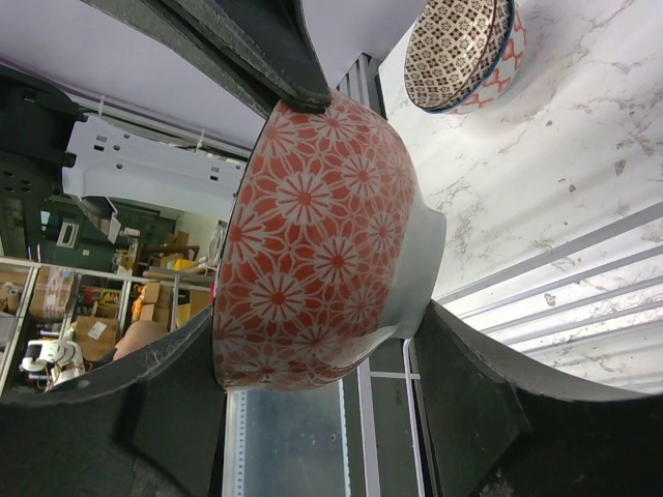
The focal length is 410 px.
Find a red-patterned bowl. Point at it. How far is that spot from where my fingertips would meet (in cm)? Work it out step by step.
Where the fingertips would meet: at (324, 305), depth ≈ 14.9 cm
Red-patterned bowl: at (333, 256), depth ≈ 10.5 cm
Ahead = object depth - fingertip depth = 10.5 - 14.9 = -4.4 cm
Right of the fingertips ≈ 0.3 cm
Down from the fingertips ≈ -1.9 cm
Distance = √(ahead² + right² + down²) = √((-4.4)² + 0.3² + (-1.9)²) = 4.8 cm
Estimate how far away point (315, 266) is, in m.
0.104
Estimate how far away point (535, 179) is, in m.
0.335
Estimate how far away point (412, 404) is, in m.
0.399
